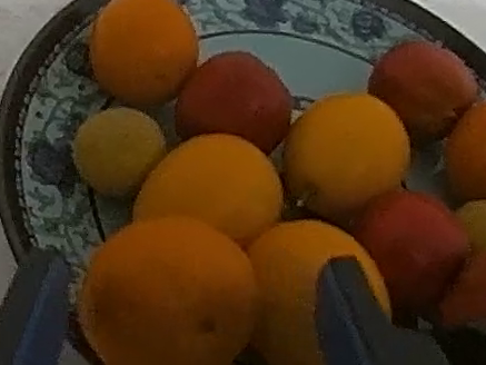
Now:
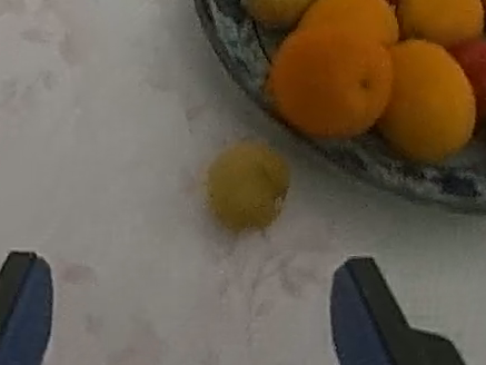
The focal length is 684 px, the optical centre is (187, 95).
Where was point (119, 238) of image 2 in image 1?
out of view
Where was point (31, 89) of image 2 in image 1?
out of view
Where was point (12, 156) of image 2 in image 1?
out of view
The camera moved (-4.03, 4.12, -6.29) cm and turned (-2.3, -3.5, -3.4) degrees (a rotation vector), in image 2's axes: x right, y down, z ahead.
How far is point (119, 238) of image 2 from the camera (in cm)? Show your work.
Same point in image 1: out of view, so can't triangulate
Depth by eye ≈ 18.8 cm
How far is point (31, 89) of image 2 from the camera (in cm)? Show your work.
Same point in image 1: out of view, so can't triangulate
Depth by eye ≈ 21.7 cm
